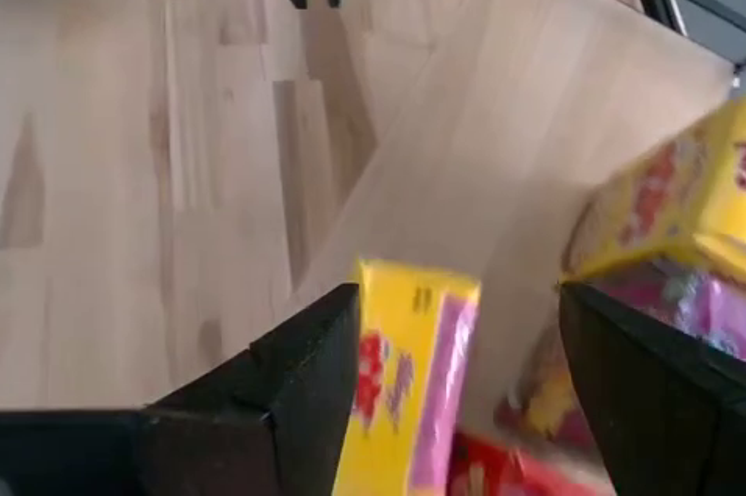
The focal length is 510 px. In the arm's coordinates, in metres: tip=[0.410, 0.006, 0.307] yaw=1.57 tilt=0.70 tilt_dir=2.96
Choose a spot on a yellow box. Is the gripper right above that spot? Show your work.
Yellow box: pixel (409, 387)
Going straight down, the gripper lands at: (429, 327)
Error right in the picture ~ -0.006 m
Error up in the picture ~ -0.017 m
Picture right, in the arm's axes = (cos(yaw), sin(yaw)) = (cos(1.57), sin(1.57)) = (0.001, 1.000)
Picture up, in the arm's axes = (-sin(yaw), cos(yaw)) = (-1.000, 0.001)
Move = error right * picture right + error up * picture up = -0.006 * (0.001, 1.000) + (-0.017) * (-1.000, 0.001) = (0.017, -0.006) m
Goal = tip + move = (0.410, 0.006) + (0.017, -0.006) = (0.427, 0.000) m
Distance to move = sqrt(0.017**2 + (-0.006)**2) = 0.018 m
Lined up (within 0.02 m)? 0.018 < 0.02, so yes
